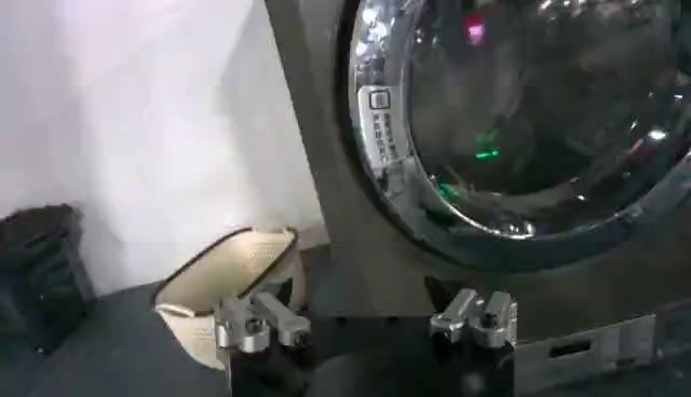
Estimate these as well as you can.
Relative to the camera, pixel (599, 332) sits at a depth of 0.62m.
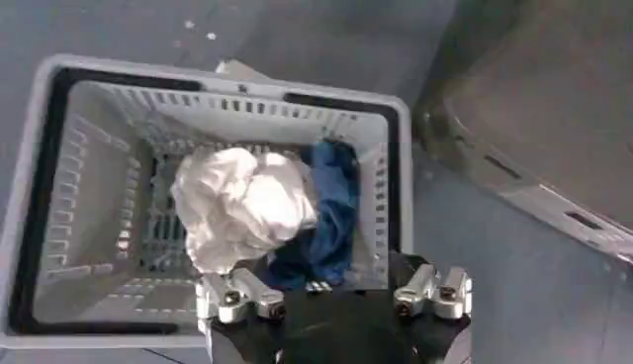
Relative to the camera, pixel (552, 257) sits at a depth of 0.72m.
